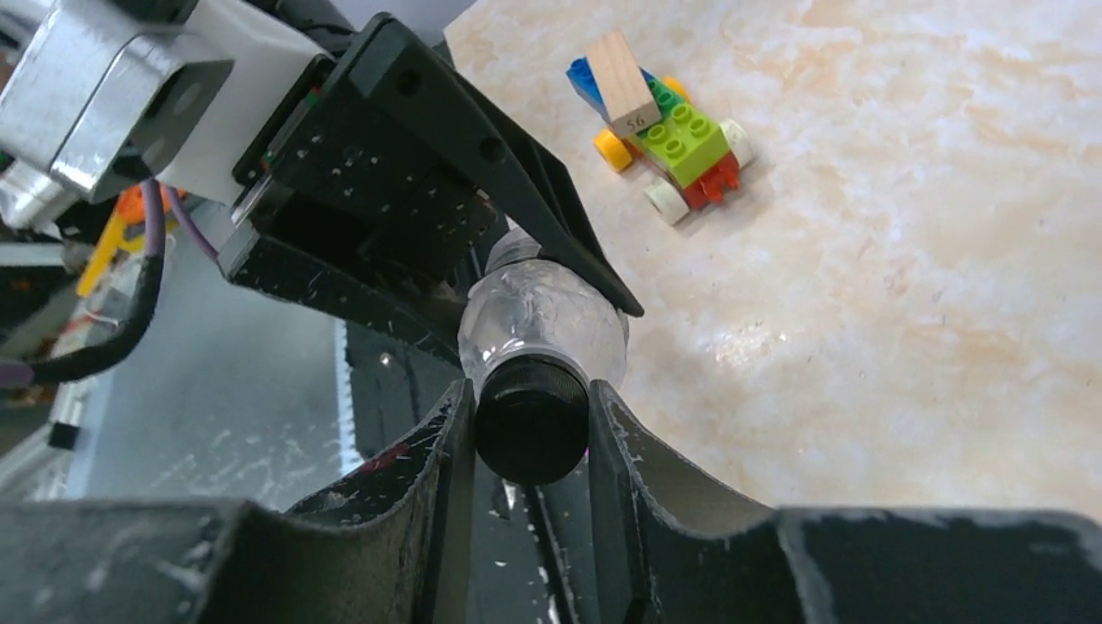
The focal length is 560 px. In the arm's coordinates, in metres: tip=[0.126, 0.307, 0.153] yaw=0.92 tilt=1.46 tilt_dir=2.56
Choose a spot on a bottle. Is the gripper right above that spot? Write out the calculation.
Bottle: at (541, 328)
Spot straight below the gripper: (536, 393)
Error right in the picture ~ -0.001 m
Error up in the picture ~ 0.022 m
Picture right, in the arm's axes = (cos(yaw), sin(yaw)) = (cos(0.92), sin(0.92)) = (0.606, 0.796)
Picture up, in the arm's axes = (-sin(yaw), cos(yaw)) = (-0.796, 0.606)
Move = error right * picture right + error up * picture up = -0.001 * (0.606, 0.796) + 0.022 * (-0.796, 0.606) = (-0.018, 0.013) m
Target = tip + move = (0.126, 0.307) + (-0.018, 0.013) = (0.108, 0.320) m
Length of the move = sqrt((-0.018)**2 + 0.013**2) = 0.022 m
Lined up (within 0.02 m)? 0.022 >= 0.02, so no
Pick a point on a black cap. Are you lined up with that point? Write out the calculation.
Black cap: at (533, 402)
Spot straight below the gripper: (536, 393)
Error right in the picture ~ 0.005 m
Error up in the picture ~ -0.007 m
Picture right, in the arm's axes = (cos(yaw), sin(yaw)) = (cos(0.92), sin(0.92)) = (0.606, 0.796)
Picture up, in the arm's axes = (-sin(yaw), cos(yaw)) = (-0.796, 0.606)
Move = error right * picture right + error up * picture up = 0.005 * (0.606, 0.796) + (-0.007) * (-0.796, 0.606) = (0.009, 0.000) m
Target = tip + move = (0.126, 0.307) + (0.009, 0.000) = (0.135, 0.307) m
Length of the move = sqrt(0.009**2 + 0.000**2) = 0.009 m
Lined up (within 0.02 m)? 0.009 < 0.02, so yes
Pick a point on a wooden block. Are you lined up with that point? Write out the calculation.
Wooden block: at (617, 74)
Spot straight below the gripper: (536, 393)
Error right in the picture ~ 0.011 m
Error up in the picture ~ 0.216 m
Picture right, in the arm's axes = (cos(yaw), sin(yaw)) = (cos(0.92), sin(0.92)) = (0.606, 0.796)
Picture up, in the arm's axes = (-sin(yaw), cos(yaw)) = (-0.796, 0.606)
Move = error right * picture right + error up * picture up = 0.011 * (0.606, 0.796) + 0.216 * (-0.796, 0.606) = (-0.165, 0.140) m
Target = tip + move = (0.126, 0.307) + (-0.165, 0.140) = (-0.039, 0.447) m
Length of the move = sqrt((-0.165)**2 + 0.140**2) = 0.216 m
Lined up (within 0.02 m)? 0.216 >= 0.02, so no
